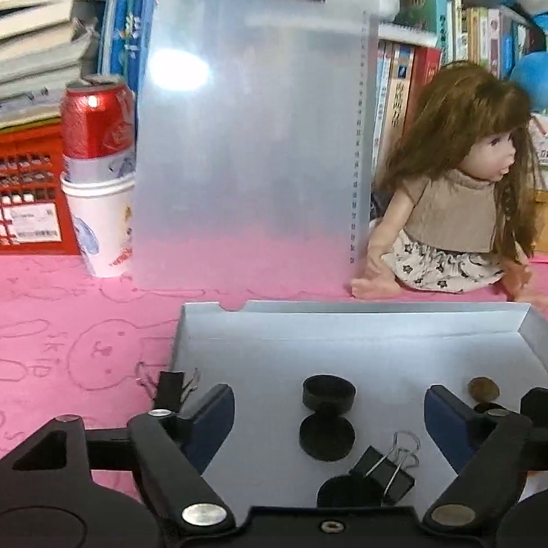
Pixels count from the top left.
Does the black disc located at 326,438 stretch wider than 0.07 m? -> no
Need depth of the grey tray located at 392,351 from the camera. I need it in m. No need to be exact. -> The grey tray located at 392,351 sits about 0.32 m away.
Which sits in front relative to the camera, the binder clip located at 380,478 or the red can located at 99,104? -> Closer: the binder clip
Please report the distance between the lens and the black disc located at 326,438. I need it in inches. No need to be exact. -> Roughly 9 in.
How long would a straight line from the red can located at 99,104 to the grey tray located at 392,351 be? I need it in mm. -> It's about 302 mm.
